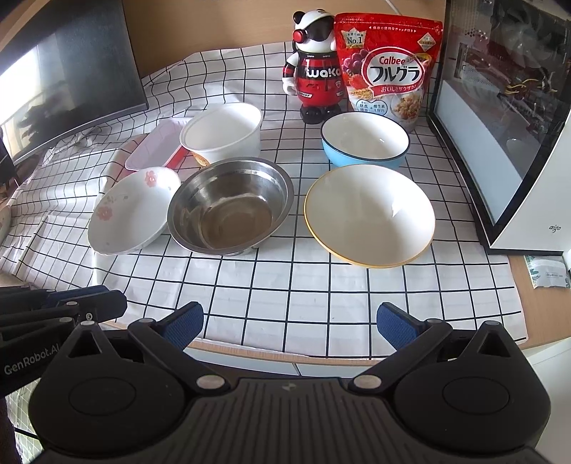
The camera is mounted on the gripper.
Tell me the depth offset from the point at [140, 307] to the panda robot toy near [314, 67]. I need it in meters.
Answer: about 0.098 metres
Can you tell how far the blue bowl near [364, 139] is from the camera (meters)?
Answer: about 0.432 metres
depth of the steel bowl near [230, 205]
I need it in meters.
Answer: about 0.409 metres
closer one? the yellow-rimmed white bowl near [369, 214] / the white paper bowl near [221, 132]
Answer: the yellow-rimmed white bowl
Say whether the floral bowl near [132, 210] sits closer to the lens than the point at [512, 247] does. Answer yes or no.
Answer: no
